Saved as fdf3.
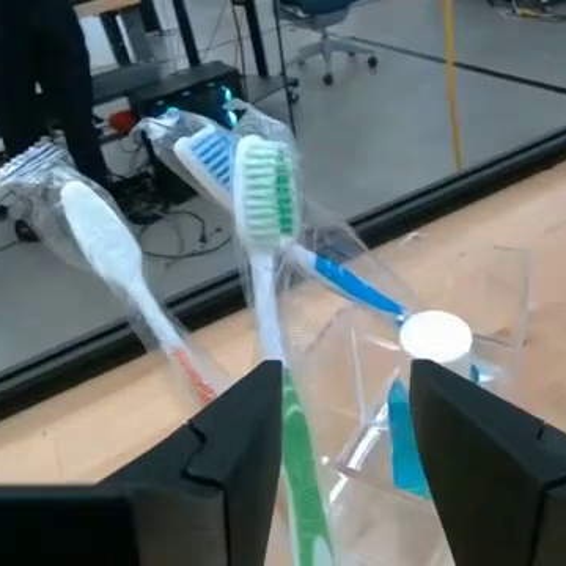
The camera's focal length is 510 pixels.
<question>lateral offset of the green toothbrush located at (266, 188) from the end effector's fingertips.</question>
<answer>Left 0.018 m.</answer>
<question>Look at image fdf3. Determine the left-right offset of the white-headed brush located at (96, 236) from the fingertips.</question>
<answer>Left 0.062 m.</answer>
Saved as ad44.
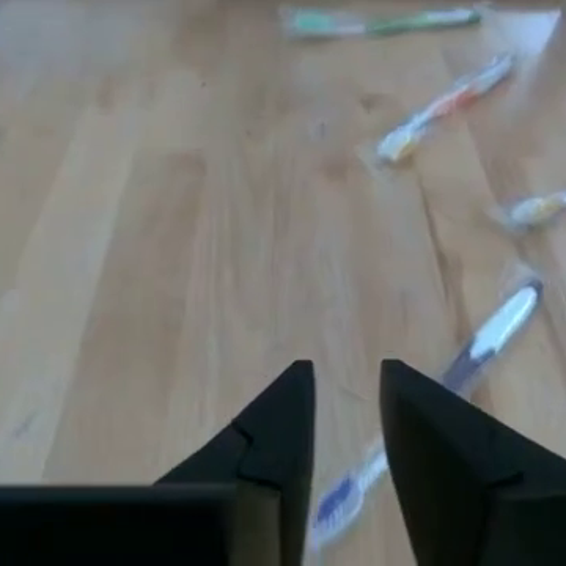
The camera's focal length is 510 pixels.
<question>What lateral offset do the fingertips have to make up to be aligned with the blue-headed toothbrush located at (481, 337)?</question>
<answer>Right 0.081 m.</answer>
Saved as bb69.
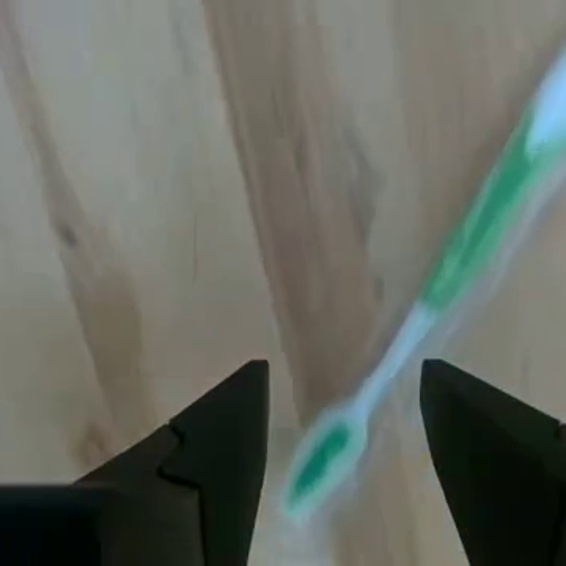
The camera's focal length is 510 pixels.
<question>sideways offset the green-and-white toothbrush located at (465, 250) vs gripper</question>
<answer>Right 0.035 m.</answer>
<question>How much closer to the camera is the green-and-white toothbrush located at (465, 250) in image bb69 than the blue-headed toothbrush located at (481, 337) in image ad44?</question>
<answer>0.115 m.</answer>
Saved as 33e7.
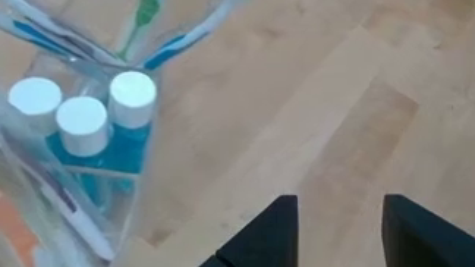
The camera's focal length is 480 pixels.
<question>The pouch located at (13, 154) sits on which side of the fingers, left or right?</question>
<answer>Left.</answer>
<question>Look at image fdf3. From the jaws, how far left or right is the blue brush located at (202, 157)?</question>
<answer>Left 0.036 m.</answer>
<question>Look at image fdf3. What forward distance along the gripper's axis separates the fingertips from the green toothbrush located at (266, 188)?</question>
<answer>0.040 m.</answer>
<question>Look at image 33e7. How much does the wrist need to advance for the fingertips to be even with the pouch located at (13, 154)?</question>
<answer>0.068 m.</answer>
